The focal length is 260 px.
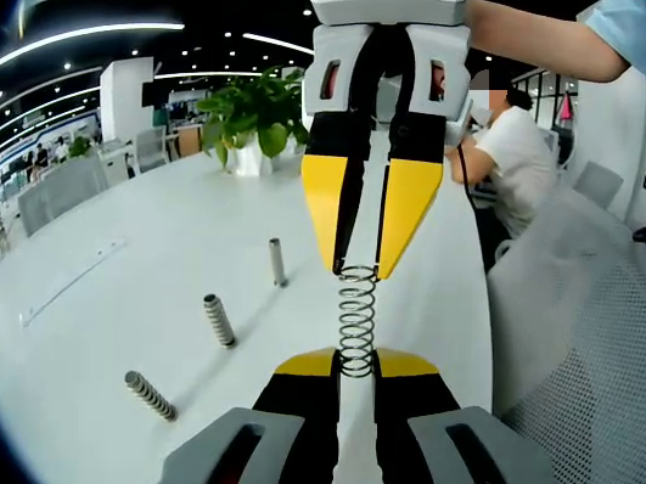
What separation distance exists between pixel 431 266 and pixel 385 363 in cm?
25.1

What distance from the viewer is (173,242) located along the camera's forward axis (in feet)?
1.252

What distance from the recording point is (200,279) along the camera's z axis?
0.301m

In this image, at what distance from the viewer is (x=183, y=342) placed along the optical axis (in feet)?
0.706

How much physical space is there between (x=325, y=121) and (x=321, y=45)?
5.0 cm

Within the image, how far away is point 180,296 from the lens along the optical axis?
273mm

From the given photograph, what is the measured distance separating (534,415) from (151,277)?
1.511 feet

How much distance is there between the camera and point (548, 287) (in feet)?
0.586

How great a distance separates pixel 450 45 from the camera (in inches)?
3.25

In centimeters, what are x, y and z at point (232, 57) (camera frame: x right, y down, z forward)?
(-226.6, -431.8, 470.9)

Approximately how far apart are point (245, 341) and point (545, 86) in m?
5.337

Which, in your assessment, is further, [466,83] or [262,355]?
[262,355]

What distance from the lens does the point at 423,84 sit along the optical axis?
8.9cm

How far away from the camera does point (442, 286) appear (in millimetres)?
280

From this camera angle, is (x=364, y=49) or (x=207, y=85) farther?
(x=207, y=85)

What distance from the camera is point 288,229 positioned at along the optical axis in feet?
1.348

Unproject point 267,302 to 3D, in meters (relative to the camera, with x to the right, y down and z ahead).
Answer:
(-0.061, 0.064, 0.269)

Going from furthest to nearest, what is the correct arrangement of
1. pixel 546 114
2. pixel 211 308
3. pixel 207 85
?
1. pixel 207 85
2. pixel 546 114
3. pixel 211 308

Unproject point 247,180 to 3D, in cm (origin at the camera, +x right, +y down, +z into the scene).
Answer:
(-20.5, -16.3, 66.1)

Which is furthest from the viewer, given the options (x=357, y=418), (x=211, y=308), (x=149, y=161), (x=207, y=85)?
(x=207, y=85)

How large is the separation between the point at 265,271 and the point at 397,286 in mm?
160

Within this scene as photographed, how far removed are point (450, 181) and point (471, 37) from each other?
63.4 cm
